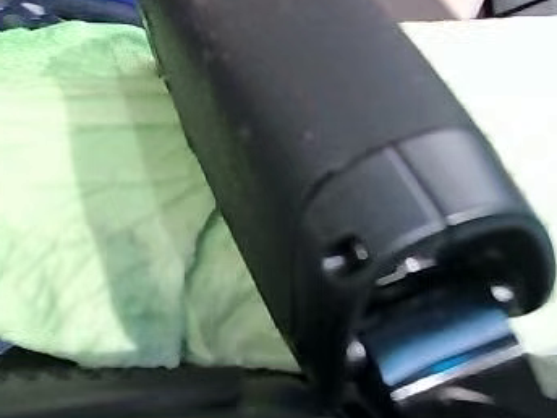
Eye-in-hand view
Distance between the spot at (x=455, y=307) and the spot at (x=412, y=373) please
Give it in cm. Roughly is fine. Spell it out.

One centimetre

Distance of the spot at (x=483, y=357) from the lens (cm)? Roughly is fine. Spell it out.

Six centimetres

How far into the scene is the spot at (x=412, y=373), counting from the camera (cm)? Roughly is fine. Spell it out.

Six centimetres

